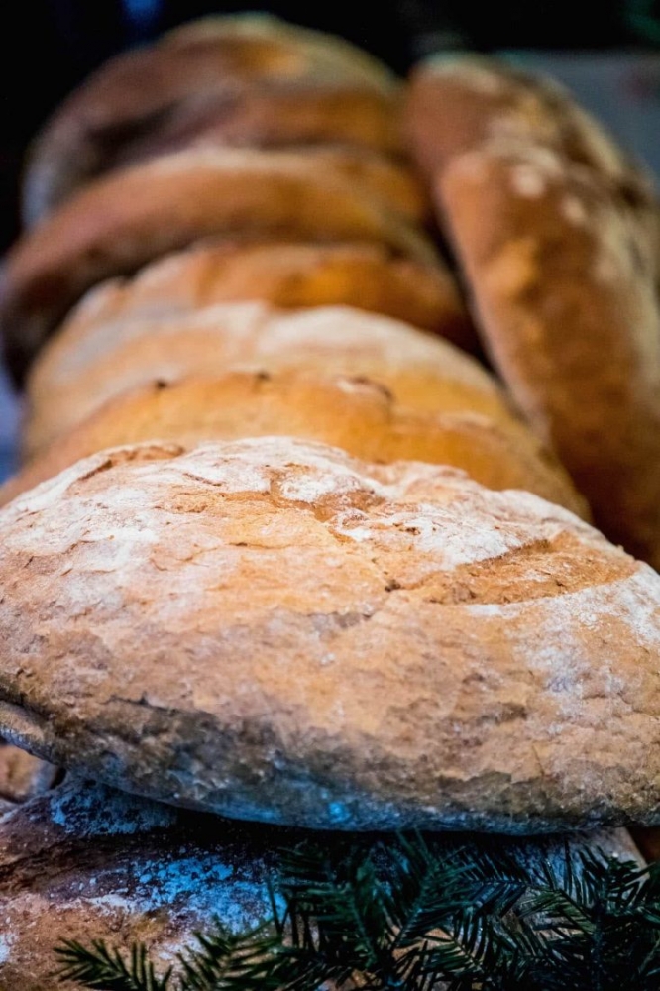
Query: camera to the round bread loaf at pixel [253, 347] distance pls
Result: 0.697 meters
